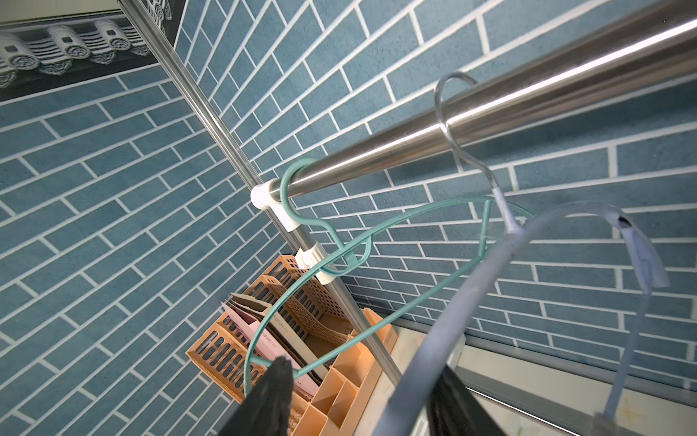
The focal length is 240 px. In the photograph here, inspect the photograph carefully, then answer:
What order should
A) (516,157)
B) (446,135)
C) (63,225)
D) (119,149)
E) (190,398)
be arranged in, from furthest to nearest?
1. (190,398)
2. (119,149)
3. (63,225)
4. (516,157)
5. (446,135)

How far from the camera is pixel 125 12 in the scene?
52.8 cm

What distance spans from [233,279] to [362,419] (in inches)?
17.94

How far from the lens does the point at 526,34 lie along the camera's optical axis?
23.7cm

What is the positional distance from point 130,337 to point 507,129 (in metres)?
0.74

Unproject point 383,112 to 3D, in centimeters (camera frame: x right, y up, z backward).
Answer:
(4.7, 15.8, -36.5)

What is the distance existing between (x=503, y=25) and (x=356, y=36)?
0.564ft

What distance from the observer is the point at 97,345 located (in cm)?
49.3

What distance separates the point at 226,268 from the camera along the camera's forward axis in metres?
0.67

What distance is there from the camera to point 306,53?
0.38m

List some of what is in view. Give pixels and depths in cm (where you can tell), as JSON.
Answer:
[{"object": "pale hanger", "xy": [471, 302]}, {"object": "rail", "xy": [528, 102], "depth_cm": 9.8}, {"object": "green hanger", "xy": [284, 189]}]

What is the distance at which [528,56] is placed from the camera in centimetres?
24.6

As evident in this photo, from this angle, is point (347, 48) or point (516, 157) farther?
point (347, 48)

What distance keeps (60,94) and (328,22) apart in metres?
0.54

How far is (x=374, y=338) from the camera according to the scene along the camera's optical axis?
14.72 inches

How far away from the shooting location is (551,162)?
0.29 meters

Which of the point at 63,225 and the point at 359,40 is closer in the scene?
the point at 359,40

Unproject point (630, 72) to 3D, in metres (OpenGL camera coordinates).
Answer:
(0.092, 0.048, -0.081)
